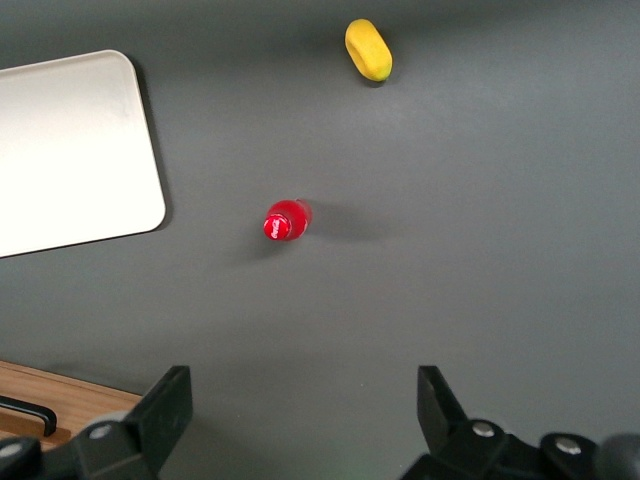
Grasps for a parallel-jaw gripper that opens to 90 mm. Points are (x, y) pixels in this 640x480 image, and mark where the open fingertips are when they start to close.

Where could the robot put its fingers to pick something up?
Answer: [[348, 65], [387, 38]]

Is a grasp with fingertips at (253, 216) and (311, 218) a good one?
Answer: Yes

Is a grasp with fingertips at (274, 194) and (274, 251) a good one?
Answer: Yes

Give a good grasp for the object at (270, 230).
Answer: [[285, 199], [288, 250]]

